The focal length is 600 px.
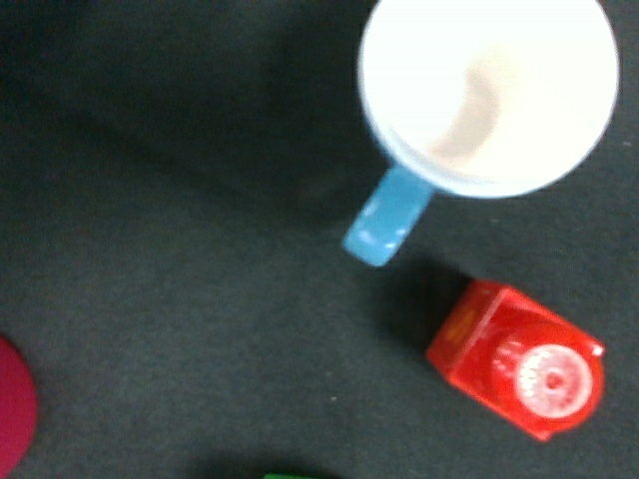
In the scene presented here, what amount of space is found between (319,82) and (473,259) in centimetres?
7.9

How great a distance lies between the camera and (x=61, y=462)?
207mm

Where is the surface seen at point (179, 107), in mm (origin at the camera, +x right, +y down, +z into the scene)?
(-48, -45, 206)

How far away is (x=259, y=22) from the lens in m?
0.206

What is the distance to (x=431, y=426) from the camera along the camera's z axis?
8.06 inches

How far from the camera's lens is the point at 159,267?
207mm

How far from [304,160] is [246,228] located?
30mm

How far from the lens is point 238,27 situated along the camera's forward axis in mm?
206

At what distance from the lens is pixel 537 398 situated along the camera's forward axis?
0.147m

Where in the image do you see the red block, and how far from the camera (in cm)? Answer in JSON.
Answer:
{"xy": [519, 359], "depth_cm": 15.0}

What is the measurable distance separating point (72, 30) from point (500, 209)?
0.513ft

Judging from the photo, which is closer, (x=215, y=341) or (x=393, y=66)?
(x=393, y=66)

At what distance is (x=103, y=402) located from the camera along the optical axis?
20.7 centimetres

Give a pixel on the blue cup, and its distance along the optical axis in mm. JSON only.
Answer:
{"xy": [489, 90], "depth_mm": 195}

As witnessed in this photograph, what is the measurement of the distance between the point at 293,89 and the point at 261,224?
0.047 meters

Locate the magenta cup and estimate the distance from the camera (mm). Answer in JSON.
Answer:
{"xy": [12, 409], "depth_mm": 189}

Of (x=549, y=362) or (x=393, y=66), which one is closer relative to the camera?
(x=549, y=362)

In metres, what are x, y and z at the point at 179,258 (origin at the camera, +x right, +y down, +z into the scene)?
(-0.048, 0.006, 0.207)

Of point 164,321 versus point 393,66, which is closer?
point 393,66

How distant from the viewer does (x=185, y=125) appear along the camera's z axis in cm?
20.6
